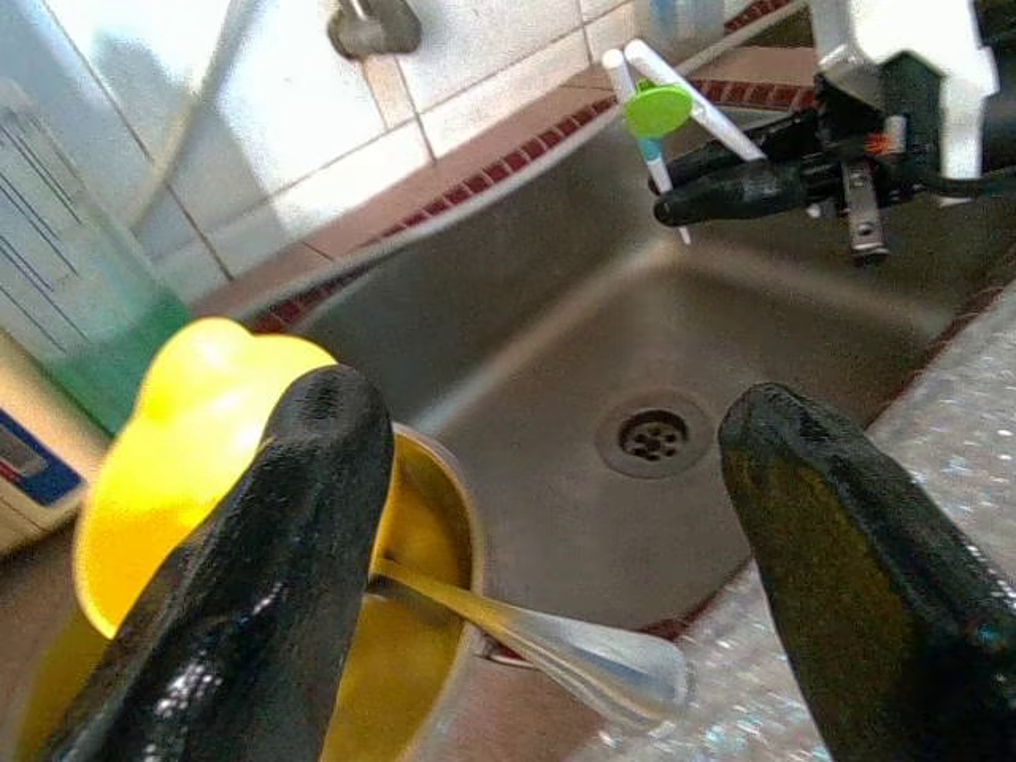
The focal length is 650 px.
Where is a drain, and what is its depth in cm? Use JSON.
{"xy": [658, 432], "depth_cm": 48.1}
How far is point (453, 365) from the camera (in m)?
0.52
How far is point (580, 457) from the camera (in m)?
0.48
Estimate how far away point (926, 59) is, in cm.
19.9
